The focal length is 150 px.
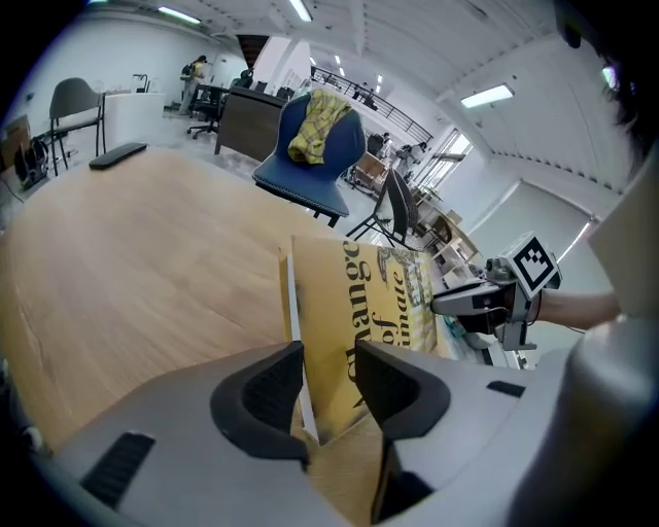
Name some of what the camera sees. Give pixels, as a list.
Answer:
- book [381, 300]

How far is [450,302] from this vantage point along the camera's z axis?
0.185 meters

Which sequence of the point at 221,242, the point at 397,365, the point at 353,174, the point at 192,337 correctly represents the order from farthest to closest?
the point at 353,174 → the point at 221,242 → the point at 192,337 → the point at 397,365

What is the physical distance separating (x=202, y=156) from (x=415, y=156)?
18.471 ft

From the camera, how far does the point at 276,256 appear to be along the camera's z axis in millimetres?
213

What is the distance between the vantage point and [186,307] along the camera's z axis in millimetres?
115

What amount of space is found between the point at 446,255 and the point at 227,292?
11.578 ft

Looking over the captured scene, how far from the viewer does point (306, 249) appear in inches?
4.48

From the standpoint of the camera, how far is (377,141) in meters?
3.352

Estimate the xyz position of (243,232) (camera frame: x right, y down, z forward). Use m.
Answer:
(-0.127, -0.052, 0.211)

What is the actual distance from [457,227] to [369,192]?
1.894 metres

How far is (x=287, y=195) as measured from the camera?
48.2 centimetres

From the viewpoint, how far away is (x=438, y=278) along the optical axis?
208.1cm

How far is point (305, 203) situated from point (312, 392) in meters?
0.529

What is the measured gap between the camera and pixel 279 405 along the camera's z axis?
7.1cm

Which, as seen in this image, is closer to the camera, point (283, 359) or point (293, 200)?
point (283, 359)

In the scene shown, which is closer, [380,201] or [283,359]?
[283,359]

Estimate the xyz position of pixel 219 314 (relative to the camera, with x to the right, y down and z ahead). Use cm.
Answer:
(-10.7, 4.6, 13.0)
